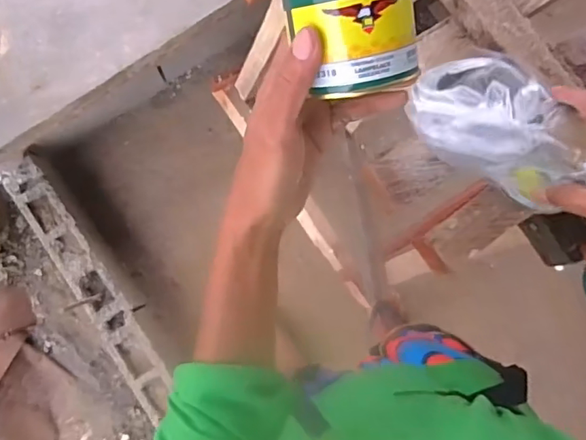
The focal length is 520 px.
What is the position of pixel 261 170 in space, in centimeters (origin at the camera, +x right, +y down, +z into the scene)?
(-2.0, -3.0, 30.6)

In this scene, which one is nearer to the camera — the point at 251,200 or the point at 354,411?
the point at 251,200

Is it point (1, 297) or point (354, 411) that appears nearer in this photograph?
point (354, 411)

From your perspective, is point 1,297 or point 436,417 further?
point 1,297

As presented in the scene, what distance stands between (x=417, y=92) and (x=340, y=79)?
20.8 centimetres

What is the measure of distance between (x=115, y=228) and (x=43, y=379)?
443mm

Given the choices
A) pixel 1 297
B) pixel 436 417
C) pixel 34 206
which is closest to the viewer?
pixel 436 417

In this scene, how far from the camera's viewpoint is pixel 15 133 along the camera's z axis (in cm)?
94.0

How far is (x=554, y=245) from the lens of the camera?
0.590 metres

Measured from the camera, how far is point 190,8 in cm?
100.4

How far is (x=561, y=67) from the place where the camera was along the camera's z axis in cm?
52.4

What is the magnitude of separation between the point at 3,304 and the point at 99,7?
34.97 inches

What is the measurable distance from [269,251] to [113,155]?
1136mm

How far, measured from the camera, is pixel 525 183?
0.476m

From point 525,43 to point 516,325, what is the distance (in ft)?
3.984

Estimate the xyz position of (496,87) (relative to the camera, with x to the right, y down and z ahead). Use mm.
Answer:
(166, -113, 458)

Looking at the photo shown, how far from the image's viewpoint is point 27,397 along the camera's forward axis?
133.1cm

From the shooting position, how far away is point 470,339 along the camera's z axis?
5.232 ft

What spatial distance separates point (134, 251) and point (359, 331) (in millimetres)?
625

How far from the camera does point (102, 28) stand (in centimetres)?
94.4

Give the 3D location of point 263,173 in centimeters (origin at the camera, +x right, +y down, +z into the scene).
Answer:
(-1.9, -2.8, 30.5)

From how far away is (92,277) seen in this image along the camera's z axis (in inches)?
48.37

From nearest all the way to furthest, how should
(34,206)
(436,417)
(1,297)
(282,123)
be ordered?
(282,123) → (436,417) → (34,206) → (1,297)
